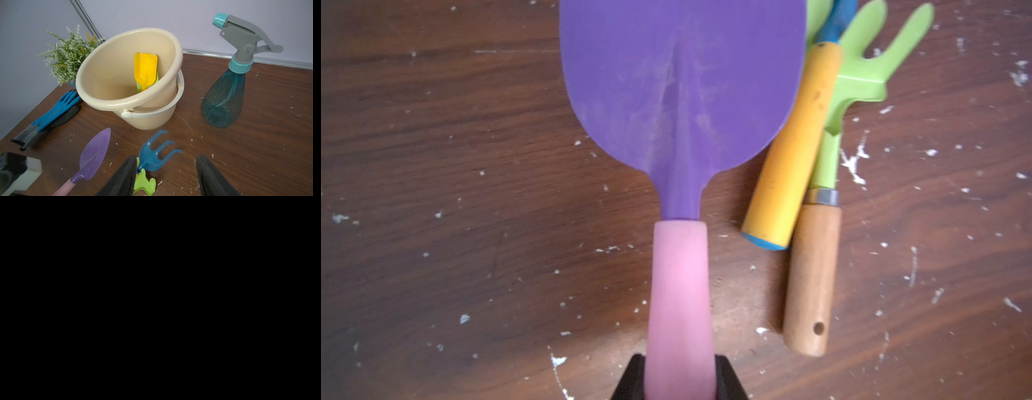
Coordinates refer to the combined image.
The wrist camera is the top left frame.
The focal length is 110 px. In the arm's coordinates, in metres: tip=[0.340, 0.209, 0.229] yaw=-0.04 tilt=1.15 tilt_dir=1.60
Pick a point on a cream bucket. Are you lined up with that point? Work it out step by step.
Cream bucket: at (104, 101)
Spot straight below the gripper: (175, 181)
Offset right in the image ≈ -0.098 m
Offset up in the image ≈ 0.088 m
Image right, in the arm's axes = (cos(yaw), sin(yaw)) = (cos(-0.04), sin(-0.04)) = (0.999, -0.040)
Image up, in the arm's axes = (-sin(yaw), cos(yaw)) = (0.040, 0.999)
Move = offset right × image right + offset up × image up = -0.098 × (0.999, -0.040) + 0.088 × (0.040, 0.999) = (-0.094, 0.092) m
Target = tip + move = (0.340, 0.209) + (-0.094, 0.092) = (0.246, 0.301) m
Distance to move = √((-0.094)² + 0.092²) = 0.132 m
Lined up (within 0.02 m)? 0.132 ≥ 0.02, so no
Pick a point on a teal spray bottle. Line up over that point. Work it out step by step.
Teal spray bottle: at (223, 101)
Spot straight below the gripper: (175, 181)
Offset right in the image ≈ 0.112 m
Offset up in the image ≈ 0.117 m
Image right, in the arm's axes = (cos(yaw), sin(yaw)) = (cos(-0.04), sin(-0.04)) = (0.999, -0.040)
Image up, in the arm's axes = (-sin(yaw), cos(yaw)) = (0.040, 0.999)
Move = offset right × image right + offset up × image up = 0.112 × (0.999, -0.040) + 0.117 × (0.040, 0.999) = (0.117, 0.112) m
Target = tip + move = (0.340, 0.209) + (0.117, 0.112) = (0.457, 0.321) m
Distance to move = √(0.117² + 0.112²) = 0.162 m
Already lined up (within 0.02 m)? 0.162 ≥ 0.02, so no
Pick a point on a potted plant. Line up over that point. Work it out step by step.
Potted plant: at (67, 55)
Spot straight below the gripper: (175, 181)
Offset right in the image ≈ -0.259 m
Offset up in the image ≈ 0.246 m
Image right, in the arm's axes = (cos(yaw), sin(yaw)) = (cos(-0.04), sin(-0.04)) = (0.999, -0.040)
Image up, in the arm's axes = (-sin(yaw), cos(yaw)) = (0.040, 0.999)
Move = offset right × image right + offset up × image up = -0.259 × (0.999, -0.040) + 0.246 × (0.040, 0.999) = (-0.249, 0.256) m
Target = tip + move = (0.340, 0.209) + (-0.249, 0.256) = (0.091, 0.465) m
Distance to move = √((-0.249)² + 0.256²) = 0.357 m
Already lined up (within 0.02 m)? 0.357 ≥ 0.02, so no
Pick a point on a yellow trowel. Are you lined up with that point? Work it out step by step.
Yellow trowel: at (145, 71)
Spot straight below the gripper: (175, 181)
Offset right in the image ≈ -0.064 m
Offset up in the image ≈ 0.244 m
Image right, in the arm's axes = (cos(yaw), sin(yaw)) = (cos(-0.04), sin(-0.04)) = (0.999, -0.040)
Image up, in the arm's axes = (-sin(yaw), cos(yaw)) = (0.040, 0.999)
Move = offset right × image right + offset up × image up = -0.064 × (0.999, -0.040) + 0.244 × (0.040, 0.999) = (-0.054, 0.246) m
Target = tip + move = (0.340, 0.209) + (-0.054, 0.246) = (0.286, 0.455) m
Distance to move = √((-0.054)² + 0.246²) = 0.252 m
Lined up (within 0.02 m)? 0.252 ≥ 0.02, so no
